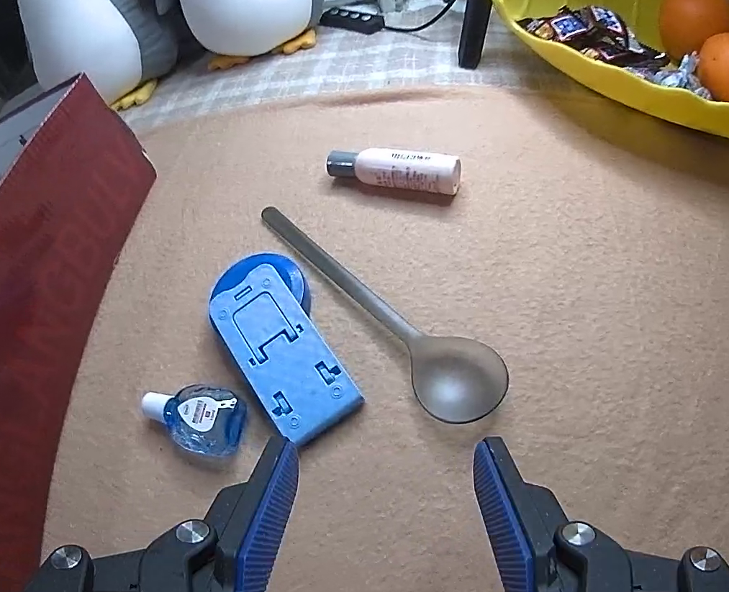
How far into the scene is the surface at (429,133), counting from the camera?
25.5 cm
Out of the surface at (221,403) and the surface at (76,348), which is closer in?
the surface at (221,403)
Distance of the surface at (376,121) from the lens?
27.0 cm
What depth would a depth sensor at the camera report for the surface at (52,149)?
19.5 cm
